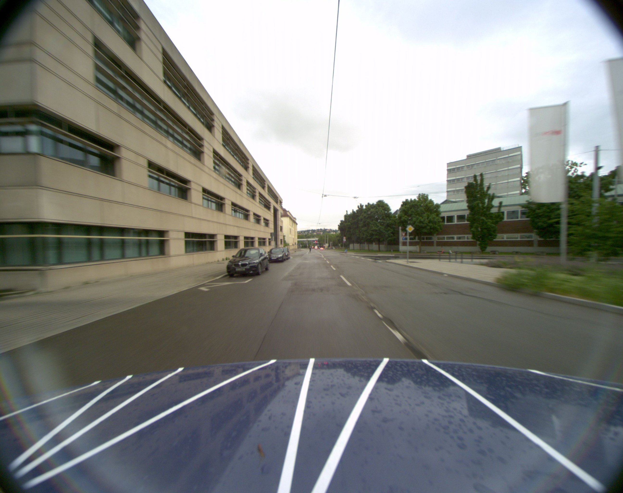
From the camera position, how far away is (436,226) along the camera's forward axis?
38.5 meters

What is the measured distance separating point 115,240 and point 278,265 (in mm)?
11082

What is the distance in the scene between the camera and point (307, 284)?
877cm

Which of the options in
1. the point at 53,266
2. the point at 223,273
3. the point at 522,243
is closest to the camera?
the point at 53,266

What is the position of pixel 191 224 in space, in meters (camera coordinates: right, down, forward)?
(-9.86, -1.99, 17.82)

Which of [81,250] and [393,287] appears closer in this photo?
[393,287]

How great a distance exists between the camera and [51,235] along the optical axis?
29.0ft

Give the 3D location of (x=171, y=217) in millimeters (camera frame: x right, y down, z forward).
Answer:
(-9900, -2205, 15290)

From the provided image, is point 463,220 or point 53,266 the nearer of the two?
point 53,266

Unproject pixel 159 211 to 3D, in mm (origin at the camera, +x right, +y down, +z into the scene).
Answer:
(-9930, -2408, 14227)

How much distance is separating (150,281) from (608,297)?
16.5 m

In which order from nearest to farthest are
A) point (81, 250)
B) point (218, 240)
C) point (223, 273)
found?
point (81, 250) → point (223, 273) → point (218, 240)

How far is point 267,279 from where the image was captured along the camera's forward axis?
1132cm

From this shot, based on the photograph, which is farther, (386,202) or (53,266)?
(386,202)

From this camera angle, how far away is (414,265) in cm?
1557

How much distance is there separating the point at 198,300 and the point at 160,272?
9173mm

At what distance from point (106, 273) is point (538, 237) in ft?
168

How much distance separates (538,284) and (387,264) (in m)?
11.0

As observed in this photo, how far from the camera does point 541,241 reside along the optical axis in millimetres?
34074

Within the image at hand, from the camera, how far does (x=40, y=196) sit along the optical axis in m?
7.97

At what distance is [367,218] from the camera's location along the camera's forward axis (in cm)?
5218

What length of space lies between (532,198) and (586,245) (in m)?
10.4

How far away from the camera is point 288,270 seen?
15291 mm
